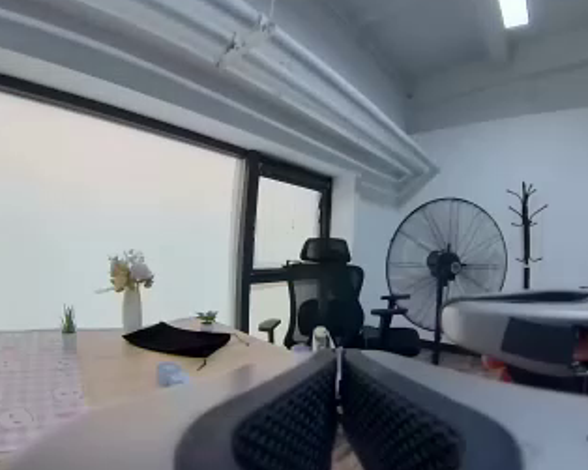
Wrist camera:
At what distance from the camera does the fan at (x=444, y=268) appear (m)?
1.49
When you look at this picture and think about how far things are from the camera, which would you say is nearer, the spot at pixel (x=403, y=191) or the spot at pixel (x=266, y=311)?
spot at pixel (x=266, y=311)
What's the 3D distance the spot at pixel (x=156, y=96) to the fan at (x=444, y=268) (m)?
1.81
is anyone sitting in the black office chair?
no, it's empty
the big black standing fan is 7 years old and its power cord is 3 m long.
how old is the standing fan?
7 years old
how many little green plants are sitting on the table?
there are two little green plants on the table.
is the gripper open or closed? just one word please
closed
